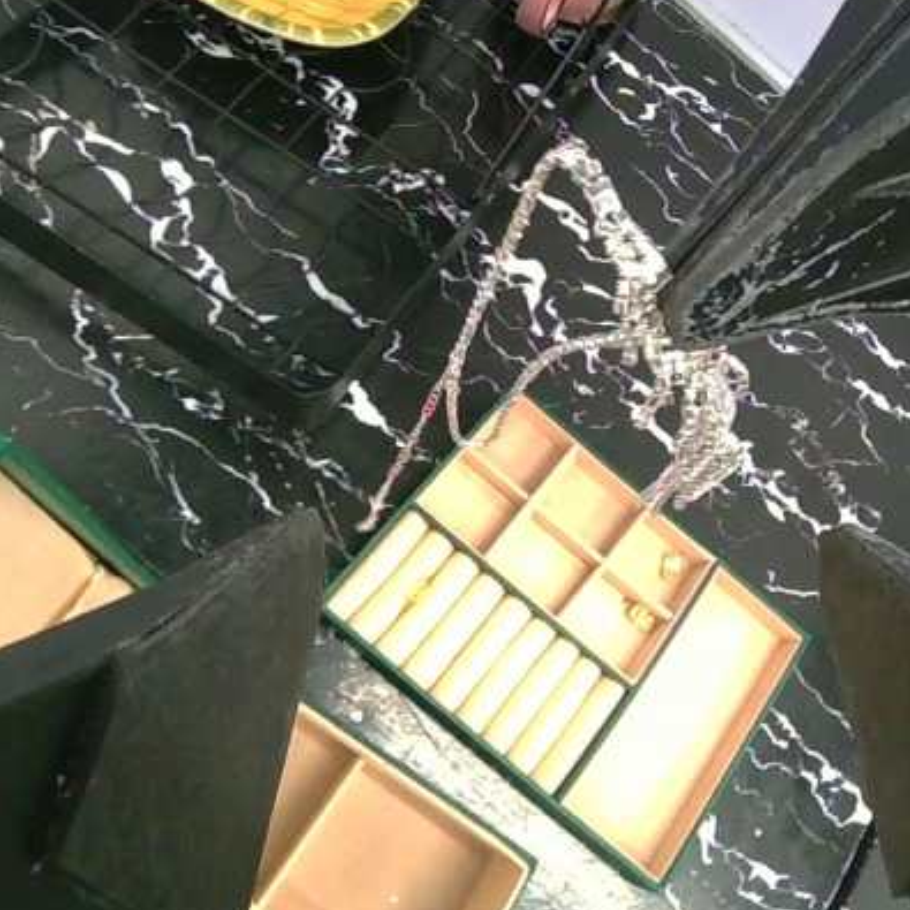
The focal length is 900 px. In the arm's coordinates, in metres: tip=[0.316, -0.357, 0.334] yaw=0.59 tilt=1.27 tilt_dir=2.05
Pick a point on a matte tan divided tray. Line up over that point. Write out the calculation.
Matte tan divided tray: pixel (554, 618)
Going straight down, the gripper lands at: (359, 691)
Offset right in the picture ~ 0.089 m
Offset up in the picture ~ 0.036 m
Picture right, in the arm's axes = (cos(yaw), sin(yaw)) = (cos(0.59), sin(0.59)) = (0.831, 0.556)
Picture up, in the arm's axes = (-sin(yaw), cos(yaw)) = (-0.556, 0.831)
Move = offset right * picture right + offset up * picture up = 0.089 * (0.831, 0.556) + 0.036 * (-0.556, 0.831) = (0.054, 0.079) m
New position = tip + move = (0.316, -0.357) + (0.054, 0.079) = (0.370, -0.278) m
Distance to move = sqrt(0.054**2 + 0.079**2) = 0.096 m
Already lined up (within 0.02 m)? 0.096 >= 0.02, so no
